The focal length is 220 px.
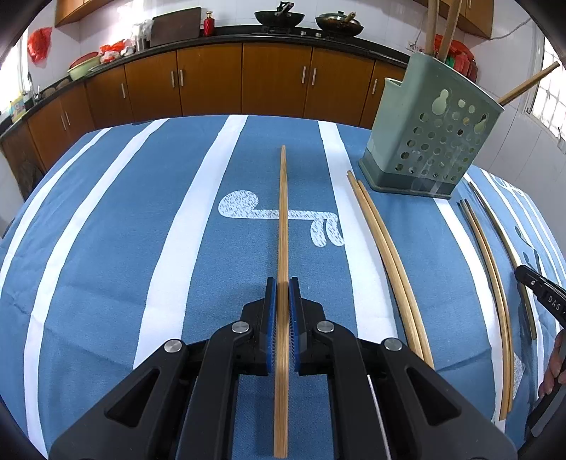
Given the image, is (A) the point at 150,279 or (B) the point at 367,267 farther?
(B) the point at 367,267

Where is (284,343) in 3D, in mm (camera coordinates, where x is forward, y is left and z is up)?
(103, -1, -59)

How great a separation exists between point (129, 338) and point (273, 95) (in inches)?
51.49

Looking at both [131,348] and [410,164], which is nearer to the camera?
[131,348]

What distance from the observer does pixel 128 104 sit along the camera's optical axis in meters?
0.976

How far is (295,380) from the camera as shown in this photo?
0.313ft

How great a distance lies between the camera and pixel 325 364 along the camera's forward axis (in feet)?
0.210

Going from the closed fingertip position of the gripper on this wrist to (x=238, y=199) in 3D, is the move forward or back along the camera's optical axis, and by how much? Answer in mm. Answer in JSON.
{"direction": "forward", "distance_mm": 46}

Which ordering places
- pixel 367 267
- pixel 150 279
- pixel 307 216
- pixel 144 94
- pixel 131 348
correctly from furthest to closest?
pixel 144 94, pixel 307 216, pixel 367 267, pixel 150 279, pixel 131 348

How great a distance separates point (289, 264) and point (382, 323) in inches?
2.86

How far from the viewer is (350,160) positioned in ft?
0.766

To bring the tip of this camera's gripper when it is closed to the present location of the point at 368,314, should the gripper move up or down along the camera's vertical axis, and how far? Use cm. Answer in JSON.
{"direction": "down", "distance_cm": 1.8}

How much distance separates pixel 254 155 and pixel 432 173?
192 millimetres

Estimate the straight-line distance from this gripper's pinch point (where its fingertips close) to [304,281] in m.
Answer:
0.015

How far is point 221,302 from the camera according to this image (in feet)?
0.396

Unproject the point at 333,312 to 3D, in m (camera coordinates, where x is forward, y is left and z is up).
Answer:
(0.123, -0.031, -0.050)

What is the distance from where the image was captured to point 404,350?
0.060 m

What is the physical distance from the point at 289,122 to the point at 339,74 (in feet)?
3.503

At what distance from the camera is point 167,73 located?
0.888 m

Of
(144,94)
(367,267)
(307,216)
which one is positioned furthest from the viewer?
(144,94)

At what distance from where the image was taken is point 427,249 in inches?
6.31

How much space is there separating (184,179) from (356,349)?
19.2 cm

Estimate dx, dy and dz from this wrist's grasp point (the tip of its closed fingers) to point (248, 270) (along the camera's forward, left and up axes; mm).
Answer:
(6, 21, 9)

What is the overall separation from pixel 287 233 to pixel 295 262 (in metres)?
0.022

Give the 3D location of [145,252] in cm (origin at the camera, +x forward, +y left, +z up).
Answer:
(13.5, 9.9, -1.6)

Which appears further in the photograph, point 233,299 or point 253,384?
point 233,299

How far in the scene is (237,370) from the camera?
0.064 meters
